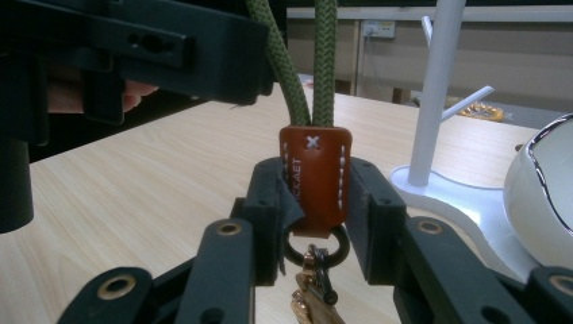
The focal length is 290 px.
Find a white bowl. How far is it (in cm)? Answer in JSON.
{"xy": [538, 186], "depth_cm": 17.5}
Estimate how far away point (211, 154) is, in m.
0.411
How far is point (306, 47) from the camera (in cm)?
204.7
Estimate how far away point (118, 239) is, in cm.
27.4
